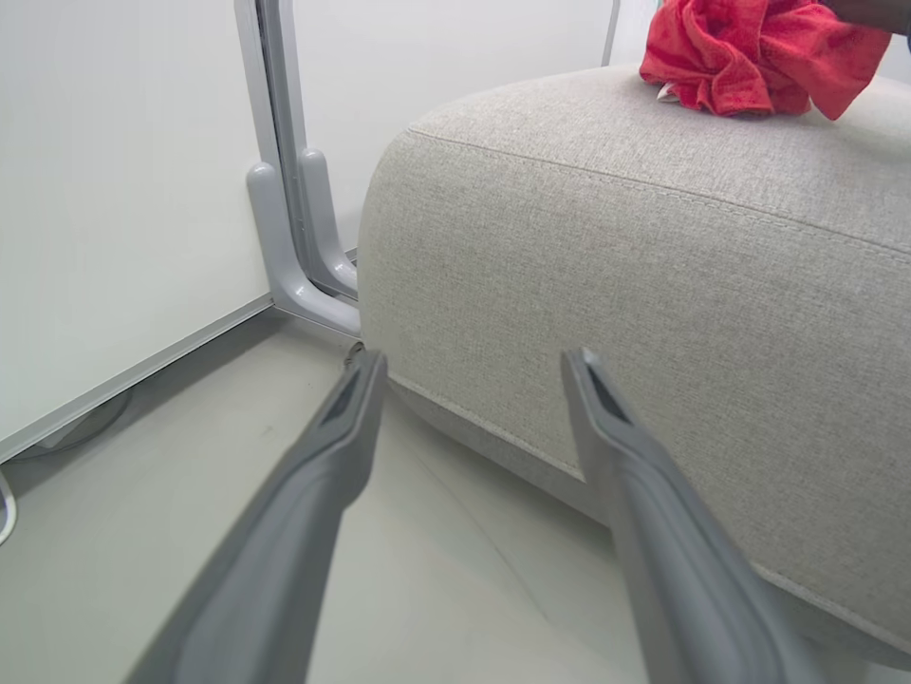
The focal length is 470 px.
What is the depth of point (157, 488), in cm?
45.1
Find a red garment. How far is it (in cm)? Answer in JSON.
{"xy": [753, 47], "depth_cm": 29.9}
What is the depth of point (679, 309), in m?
0.259
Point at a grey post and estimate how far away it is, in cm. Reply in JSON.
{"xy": [294, 189], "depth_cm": 59.7}
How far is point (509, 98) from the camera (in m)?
0.362
